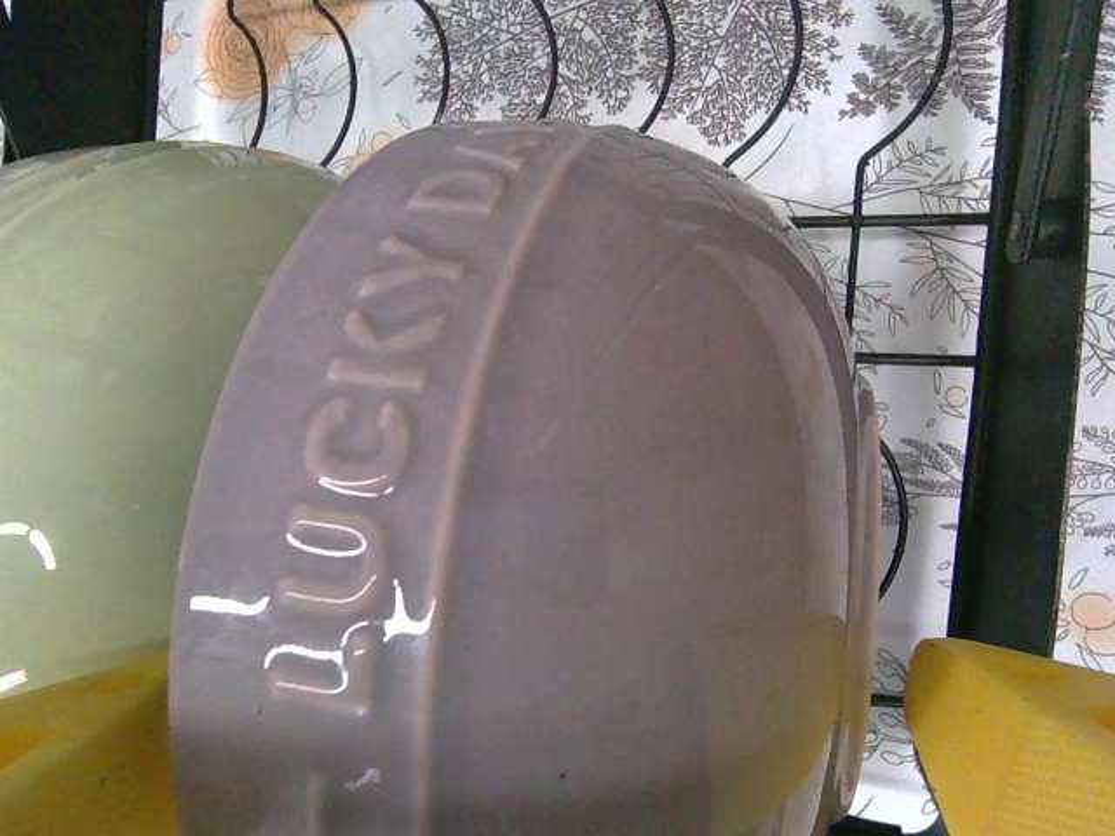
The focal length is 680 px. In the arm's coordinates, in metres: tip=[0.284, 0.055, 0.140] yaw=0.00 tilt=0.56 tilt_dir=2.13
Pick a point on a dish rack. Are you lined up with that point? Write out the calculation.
Dish rack: at (91, 53)
Spot straight below the gripper: (571, 676)
Gap right in the image ≈ -0.186 m
Gap up in the image ≈ 0.161 m
Image right, in the arm's axes = (cos(yaw), sin(yaw)) = (cos(0.00), sin(0.00)) = (1.000, 0.000)
Image up, in the arm's axes = (-sin(yaw), cos(yaw)) = (0.000, 1.000)
Move = gap right × image right + gap up × image up = -0.186 × (1.000, 0.000) + 0.161 × (0.000, 1.000) = (-0.186, 0.161) m
New position = tip + move = (0.284, 0.055) + (-0.186, 0.161) = (0.098, 0.216) m
Length of the move = √((-0.186)² + 0.161²) = 0.246 m
Lined up (within 0.02 m)? 0.246 ≥ 0.02, so no
